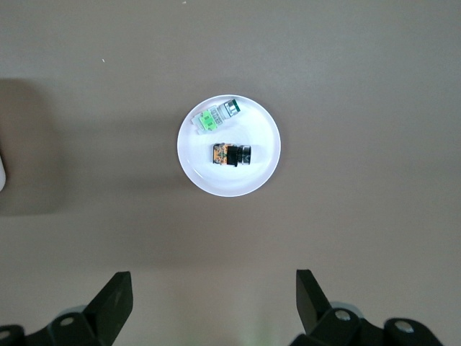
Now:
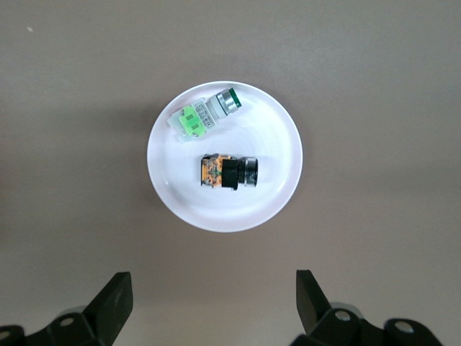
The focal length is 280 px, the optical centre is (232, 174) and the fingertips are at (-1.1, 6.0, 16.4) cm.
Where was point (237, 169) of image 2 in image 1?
[237, 152]
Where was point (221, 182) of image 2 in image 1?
[226, 161]
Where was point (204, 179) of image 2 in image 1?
[215, 159]
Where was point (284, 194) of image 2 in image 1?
[268, 171]
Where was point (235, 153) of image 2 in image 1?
[236, 143]
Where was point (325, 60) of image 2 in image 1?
[295, 81]
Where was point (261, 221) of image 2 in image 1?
[252, 189]
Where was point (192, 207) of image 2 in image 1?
[206, 179]
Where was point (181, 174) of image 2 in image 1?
[199, 156]
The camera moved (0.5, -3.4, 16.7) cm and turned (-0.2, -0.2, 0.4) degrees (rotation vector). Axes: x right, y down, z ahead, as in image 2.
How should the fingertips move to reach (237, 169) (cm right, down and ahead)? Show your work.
Match in image 1: (237, 152)
Lens distortion: small
With the camera's turn undone = (237, 152) rotated by (0.2, 0.2, -0.4) degrees = (238, 151)
Disparity in y = 151 − 169 = -18 px
Pixels from centre = 151 − 174 = -23 px
Depth = (focal length × move down − pixels from centre × move ahead) / disparity = (280 × (-3.4) − (-23) × 16.7) / (-18) = (-952 − (-384.1)) / (-18) = -567.9 / (-18) = 31.5 cm
Right of the camera = (x − centre x) × depth / focal length = (237 − 232) × 31.5 / 280 = 0.6 cm
Down from the camera = (y − centre y) × depth / focal length = (169 − 174) × 31.5 / 280 = -0.6 cm
Offset = (right, down, depth) − fingertips = (0.6, -0.6, 31.5) − (-1.1, 6.0, 16.4) = (1.7, -6.6, 15.1) cm
Between the fingers? no
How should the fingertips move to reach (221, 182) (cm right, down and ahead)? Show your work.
Match in image 1: (226, 161)
Lens distortion: small
With the camera's turn undone = (226, 161) rotated by (0.2, 0.2, -0.4) degrees = (227, 160)
Disparity in y = 160 − 182 = -22 px
Pixels from centre = 160 − 174 = -14 px
Depth = (focal length × move down − pixels from centre × move ahead) / disparity = (280 × (-3.4) − (-14) × 16.7) / (-22) = (-952 − (-233.8)) / (-22) = -718.2 / (-22) = 32.6 cm
Right of the camera = (x − centre x) × depth / focal length = (221 − 232) × 32.6 / 280 = -1.3 cm
Down from the camera = (y − centre y) × depth / focal length = (182 − 174) × 32.6 / 280 = 0.9 cm
Offset = (right, down, depth) − fingertips = (-1.3, 0.9, 32.6) − (-1.1, 6.0, 16.4) = (-0.2, -5.1, 16.2) cm
Between the fingers? no
